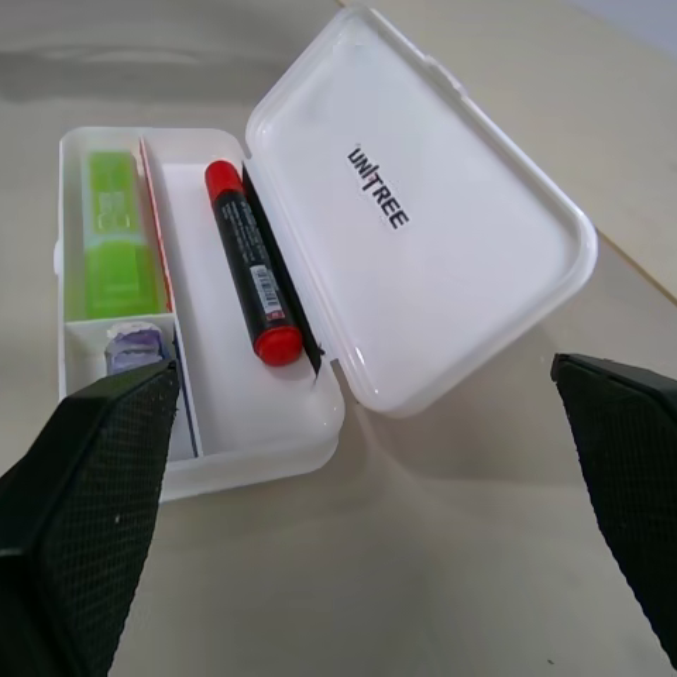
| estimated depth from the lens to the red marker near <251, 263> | 8in. |
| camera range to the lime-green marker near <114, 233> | 8in. |
